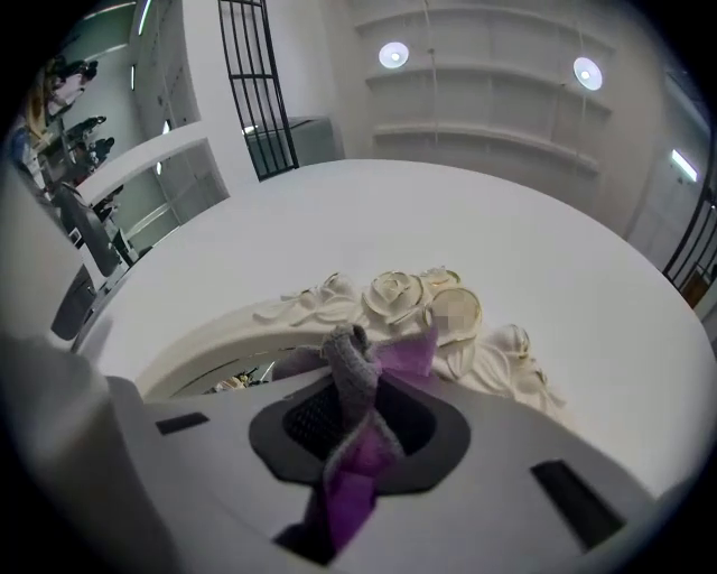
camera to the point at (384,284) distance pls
0.146 metres

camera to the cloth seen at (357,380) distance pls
0.075 metres

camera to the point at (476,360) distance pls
0.103 metres

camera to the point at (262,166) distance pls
1.948 metres

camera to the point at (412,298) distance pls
0.134 metres

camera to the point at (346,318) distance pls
0.147 metres

